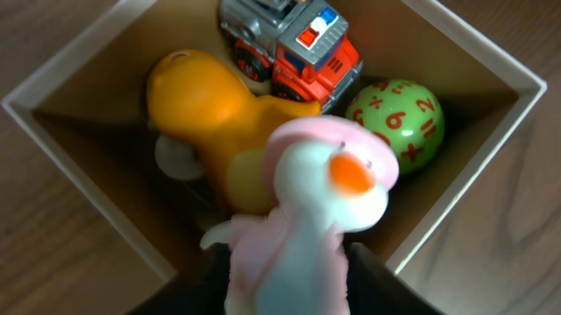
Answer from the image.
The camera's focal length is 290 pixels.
Which way, left or right, should you tell someone standing behind the camera and facing the same way to turn so the green ball is straight ahead?
A) left
B) right
Answer: B)
To spot the green ball near the beginning of an edge-to-edge sweep of the photo, should the sweep begin at the right or left edge?
A) left
B) right
Answer: B)
To set a cup at the far left of the pair in the image, next to which object should it go, the orange duck-like toy @ (207, 113) or the pink-and-white toy @ (331, 171)?
A) the pink-and-white toy
B) the orange duck-like toy
Answer: B)
Seen from the wrist camera, if a straight sideways move brings the gripper against the orange duck-like toy @ (207, 113), which side of the orange duck-like toy @ (207, 113), right or left, stays untouched?
A) left
B) right
Answer: A)
